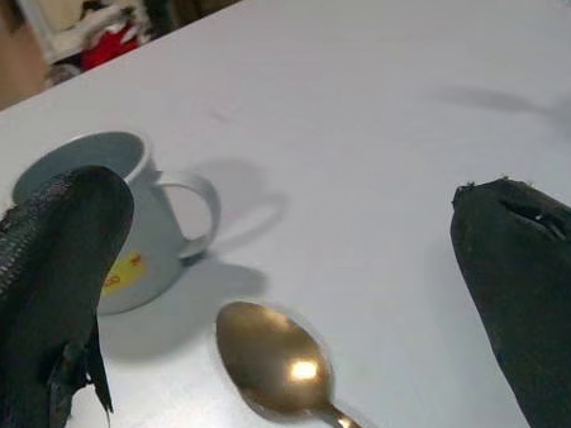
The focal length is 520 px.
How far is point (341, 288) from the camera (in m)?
0.271
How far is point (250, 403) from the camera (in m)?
0.230
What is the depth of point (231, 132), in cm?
43.6
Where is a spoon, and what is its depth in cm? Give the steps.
Location: (281, 364)
Opposite edges: (259, 412), (330, 364)
Span in pixels = √((330 - 259)² + (412 - 364)²) = 86 px
Physical span ≈ 3.8 cm
Depth = focal length × physical span / span in pixels = 520 × 3.8 / 86 = 23.0 cm
